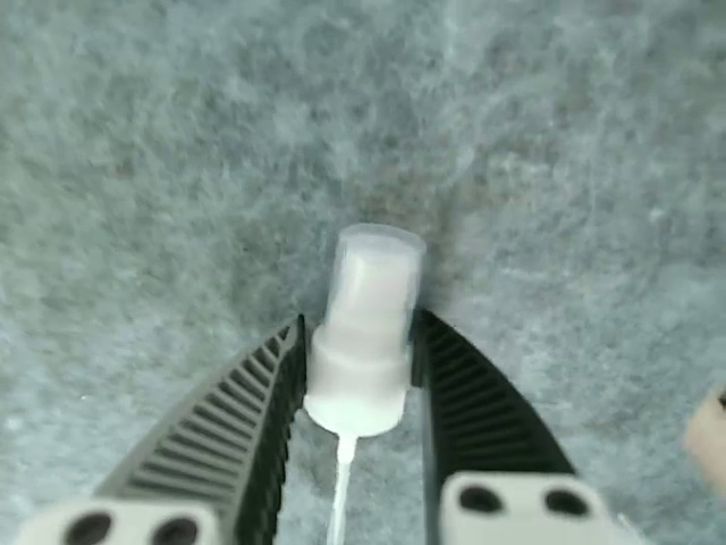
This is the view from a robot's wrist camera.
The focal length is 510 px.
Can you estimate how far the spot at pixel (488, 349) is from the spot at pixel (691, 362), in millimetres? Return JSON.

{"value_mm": 49}

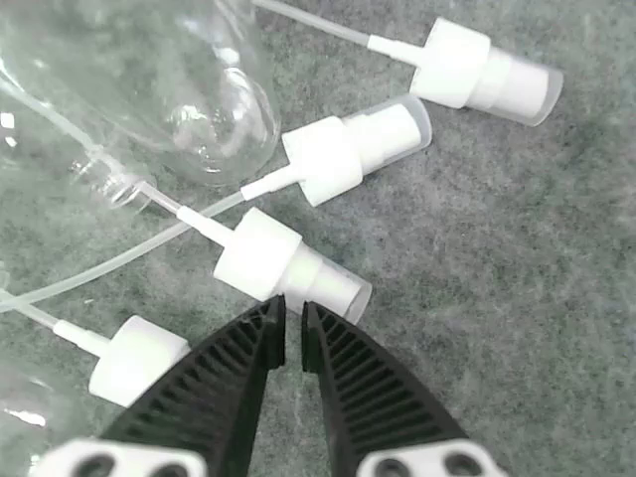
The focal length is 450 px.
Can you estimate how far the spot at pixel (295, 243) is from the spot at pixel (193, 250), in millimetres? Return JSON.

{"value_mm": 39}

